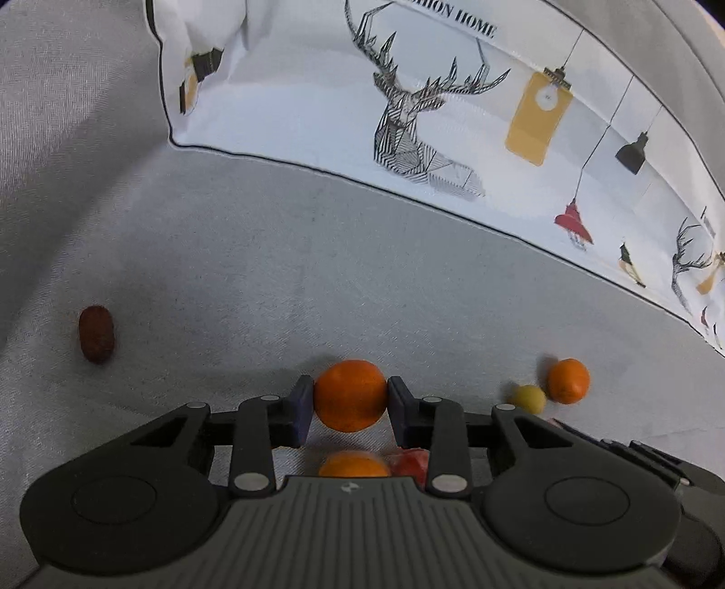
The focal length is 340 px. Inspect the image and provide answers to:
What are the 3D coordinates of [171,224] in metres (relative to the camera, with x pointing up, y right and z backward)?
(0.054, -0.124, -0.202)

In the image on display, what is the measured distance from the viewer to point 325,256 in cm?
23.0

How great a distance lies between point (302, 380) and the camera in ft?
0.453

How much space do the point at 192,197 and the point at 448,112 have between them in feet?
0.901

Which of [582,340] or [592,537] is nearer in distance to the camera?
[592,537]

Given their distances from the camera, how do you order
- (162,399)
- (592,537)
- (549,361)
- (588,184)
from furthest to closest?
(588,184), (549,361), (162,399), (592,537)

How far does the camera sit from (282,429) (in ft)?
0.317

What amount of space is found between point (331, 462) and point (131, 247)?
0.590 feet

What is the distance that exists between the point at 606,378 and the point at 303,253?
321mm

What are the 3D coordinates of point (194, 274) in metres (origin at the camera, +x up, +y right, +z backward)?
(0.017, -0.099, -0.194)

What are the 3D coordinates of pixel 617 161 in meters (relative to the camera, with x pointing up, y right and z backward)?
(0.195, 0.367, -0.329)

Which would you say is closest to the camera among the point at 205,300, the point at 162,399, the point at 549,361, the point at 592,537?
the point at 592,537

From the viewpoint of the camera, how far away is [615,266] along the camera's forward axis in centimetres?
36.9

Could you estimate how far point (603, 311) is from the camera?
12.38 inches

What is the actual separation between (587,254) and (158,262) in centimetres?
45.5

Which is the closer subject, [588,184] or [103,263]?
[103,263]

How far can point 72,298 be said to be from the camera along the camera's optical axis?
152mm

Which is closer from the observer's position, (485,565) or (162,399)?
(485,565)

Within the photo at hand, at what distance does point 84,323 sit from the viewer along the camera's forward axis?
143 mm

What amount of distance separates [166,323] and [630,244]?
0.607 metres

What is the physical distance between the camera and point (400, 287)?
9.40 inches

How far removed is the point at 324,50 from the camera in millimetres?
263

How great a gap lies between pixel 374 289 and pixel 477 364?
0.093 m
